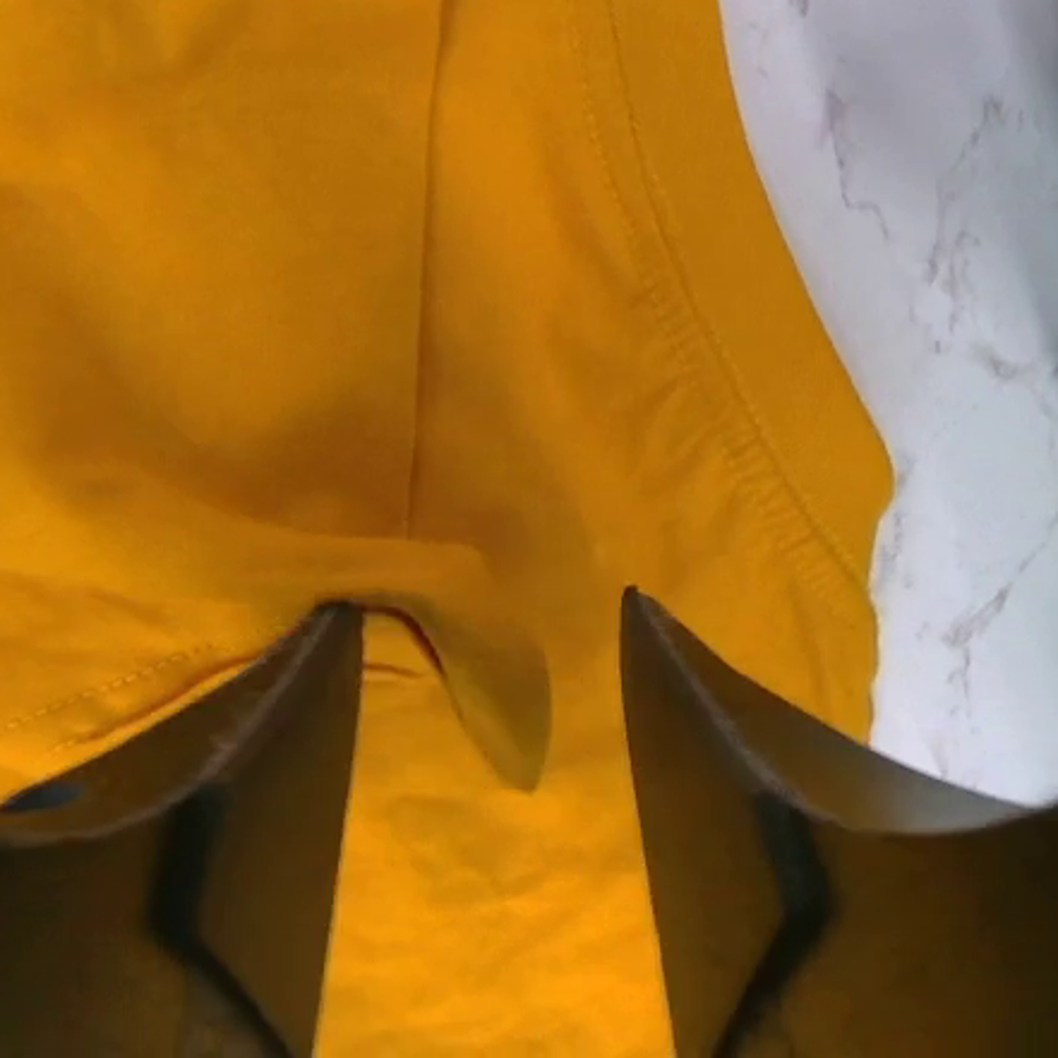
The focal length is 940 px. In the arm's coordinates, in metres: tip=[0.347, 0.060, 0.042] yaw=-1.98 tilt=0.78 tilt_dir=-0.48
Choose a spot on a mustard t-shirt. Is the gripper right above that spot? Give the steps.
Mustard t-shirt: at (226, 272)
Spot straight below the gripper: (483, 590)
Offset right in the picture ≈ -0.045 m
Offset up in the picture ≈ 0.057 m
Picture right, in the arm's axes = (cos(yaw), sin(yaw)) = (cos(-1.98), sin(-1.98)) = (-0.398, -0.917)
Picture up, in the arm's axes = (-sin(yaw), cos(yaw)) = (0.917, -0.398)
Move = offset right × picture right + offset up × picture up = -0.045 × (-0.398, -0.917) + 0.057 × (0.917, -0.398) = (0.070, 0.019) m
New position = tip + move = (0.347, 0.060) + (0.070, 0.019) = (0.417, 0.079) m
Distance to move = √(0.070² + 0.019²) = 0.073 m
Lined up (within 0.02 m)? 0.073 ≥ 0.02, so no
